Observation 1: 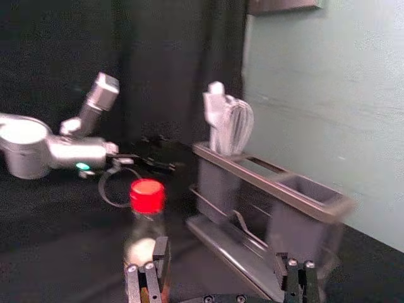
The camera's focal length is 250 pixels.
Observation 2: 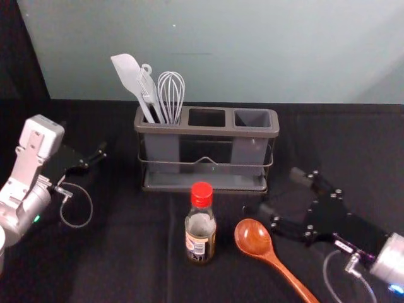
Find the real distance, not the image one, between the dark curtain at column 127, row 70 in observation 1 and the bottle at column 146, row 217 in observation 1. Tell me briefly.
Estimated: 0.716 m.
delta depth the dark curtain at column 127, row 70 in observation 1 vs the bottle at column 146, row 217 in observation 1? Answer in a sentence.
My estimate is 0.597 m.
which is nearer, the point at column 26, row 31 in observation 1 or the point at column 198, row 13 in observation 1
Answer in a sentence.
Pretty sure it's the point at column 26, row 31 in observation 1.
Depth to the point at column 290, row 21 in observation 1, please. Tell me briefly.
Close to 0.828 m.
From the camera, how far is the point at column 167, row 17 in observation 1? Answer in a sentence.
It's roughly 0.834 m from the lens.
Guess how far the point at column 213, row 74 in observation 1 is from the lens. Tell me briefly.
Depth: 0.980 m.
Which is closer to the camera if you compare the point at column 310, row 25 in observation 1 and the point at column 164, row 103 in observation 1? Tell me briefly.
The point at column 310, row 25 in observation 1.
